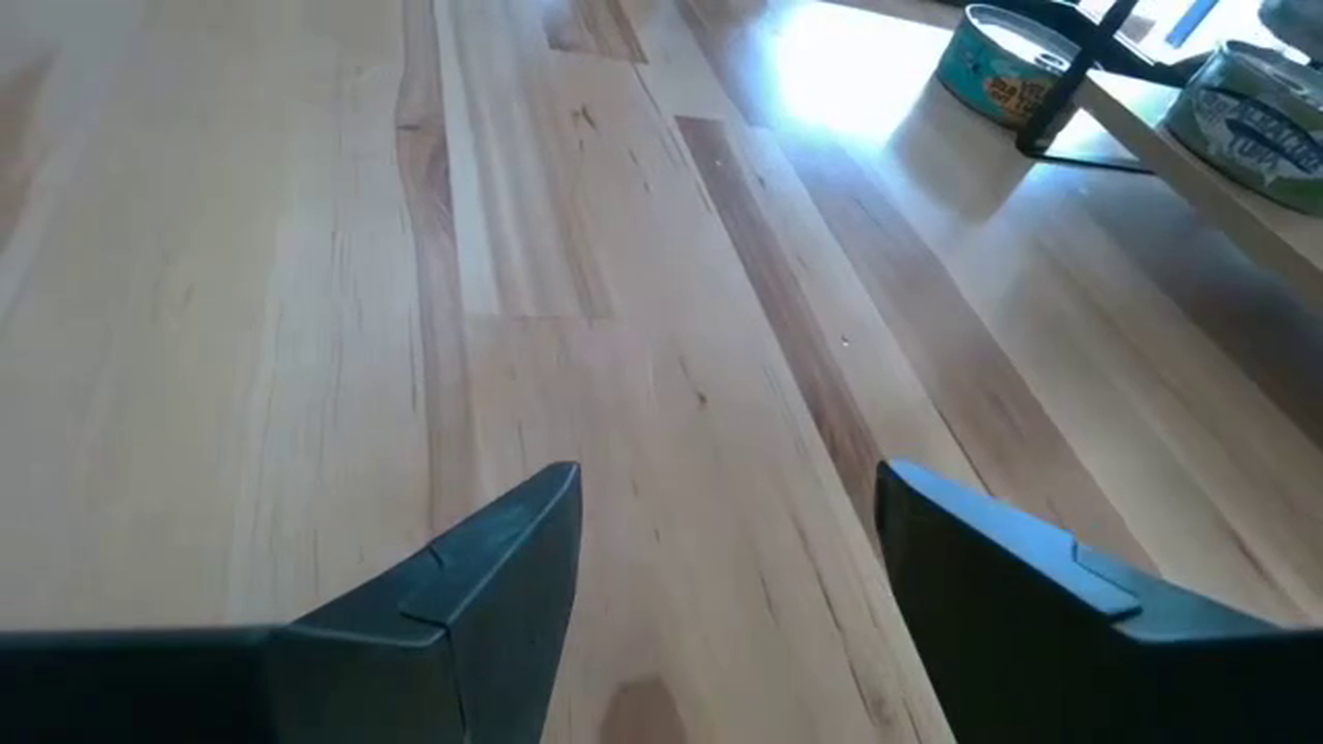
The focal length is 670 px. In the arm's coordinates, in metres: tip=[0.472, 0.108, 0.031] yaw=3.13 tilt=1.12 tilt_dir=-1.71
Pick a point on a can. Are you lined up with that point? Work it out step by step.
Can: at (1243, 116)
Going straight down, the gripper lands at: (676, 590)
Gap right in the image ≈ 0.219 m
Gap up in the image ≈ 0.198 m
Image right, in the arm's axes = (cos(yaw), sin(yaw)) = (cos(3.13), sin(3.13)) = (-1.000, 0.012)
Image up, in the arm's axes = (-sin(yaw), cos(yaw)) = (-0.012, -1.000)
Move = gap right × image right + gap up × image up = 0.219 × (-1.000, 0.012) + 0.198 × (-0.012, -1.000) = (-0.221, -0.195) m
New position = tip + move = (0.472, 0.108) + (-0.221, -0.195) = (0.251, -0.087) m
Length of the move = √((-0.221)² + (-0.195)²) = 0.295 m
Lined up (within 0.02 m)? 0.295 ≥ 0.02, so no
